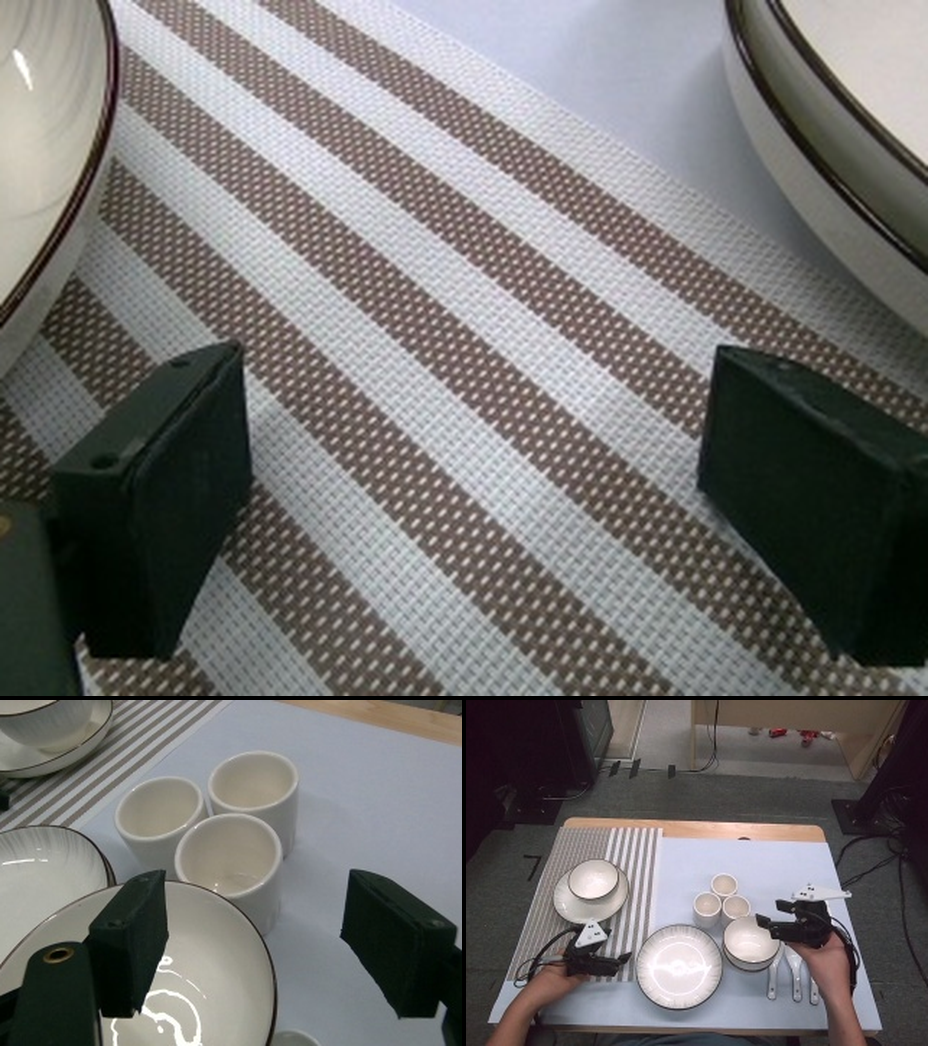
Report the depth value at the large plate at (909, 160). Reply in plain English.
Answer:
Seen from the camera, the large plate at (909, 160) lies at a depth of 8.6cm.
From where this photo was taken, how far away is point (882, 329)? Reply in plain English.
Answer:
The camera is separated from point (882, 329) by 12.2cm.
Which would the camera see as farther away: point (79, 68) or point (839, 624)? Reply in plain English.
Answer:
For point (79, 68) versus point (839, 624), the deeper object is point (79, 68).
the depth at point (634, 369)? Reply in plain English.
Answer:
Point (634, 369) lies at roughly 11.5cm from the camera.
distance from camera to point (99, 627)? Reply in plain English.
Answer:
The camera sees point (99, 627) at a depth of 6.1cm.
